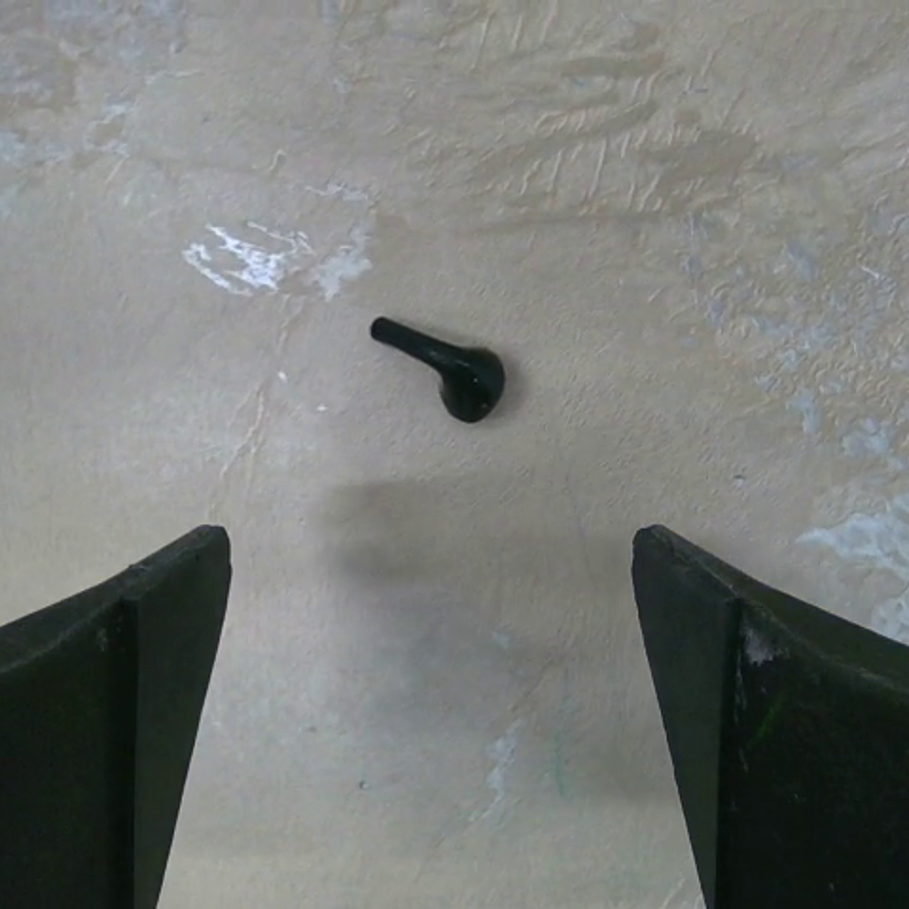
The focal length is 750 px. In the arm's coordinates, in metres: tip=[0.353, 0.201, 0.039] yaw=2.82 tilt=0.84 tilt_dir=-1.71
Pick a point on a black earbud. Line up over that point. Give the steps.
Black earbud: pixel (472, 370)
Going straight down, the gripper lands at: (453, 525)
Gap right in the picture ~ 0.006 m
Gap up in the picture ~ 0.035 m
Picture right, in the arm's axes = (cos(yaw), sin(yaw)) = (cos(2.82), sin(2.82)) = (-0.949, 0.316)
Picture up, in the arm's axes = (-sin(yaw), cos(yaw)) = (-0.316, -0.949)
Move = gap right * picture right + gap up * picture up = 0.006 * (-0.949, 0.316) + 0.035 * (-0.316, -0.949) = (-0.017, -0.031) m
Goal = tip + move = (0.353, 0.201) + (-0.017, -0.031) = (0.336, 0.170) m
Distance to move = sqrt((-0.017)**2 + (-0.031)**2) = 0.035 m
Lined up to begin with (within 0.02 m)? 0.035 >= 0.02, so no
